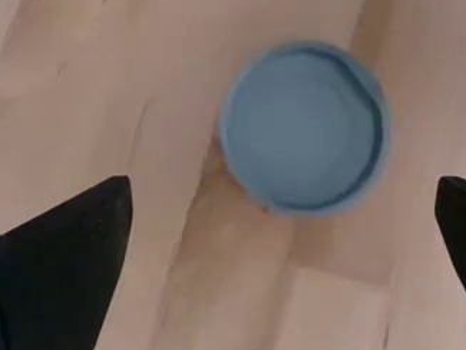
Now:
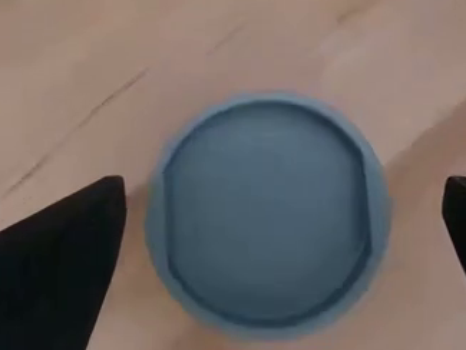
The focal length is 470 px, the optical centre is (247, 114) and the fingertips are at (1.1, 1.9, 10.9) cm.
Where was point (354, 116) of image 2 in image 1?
[310, 33]
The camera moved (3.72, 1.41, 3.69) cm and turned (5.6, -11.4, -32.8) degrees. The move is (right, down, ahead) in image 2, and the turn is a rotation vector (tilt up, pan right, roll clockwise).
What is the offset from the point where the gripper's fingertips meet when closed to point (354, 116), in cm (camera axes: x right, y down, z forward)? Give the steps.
In image 1: (310, 33)
Lens distortion: small
With the camera's turn undone = (310, 33) rotated by (-5.6, 11.4, 32.8) degrees = (426, 150)
Parallax in x = 426 - 354 = 72 px
Pixels from centre = 426 - 247 = 179 px
Depth = (focal length · move right - pixels from centre · move ahead) / parallax = (470 · 3.72 - 179 · 3.69) / 72 = (1748.4 - 660.51) / 72 = 1087.89 / 72 = 15.1 cm
Right of the camera = (x - centre x) · depth / focal length = (354 - 247) · 15.1 / 470 = 3.4 cm
Down from the camera = (y - centre y) · depth / focal length = (116 - 114) · 15.1 / 470 = 0.1 cm
From the fingertips = (right, down, depth) - fingertips = (3.4, 0.1, 15.1) - (1.1, 1.9, 10.9) = (2.3, -1.8, 4.2) cm
Would the fingertips close on that exact spot? no
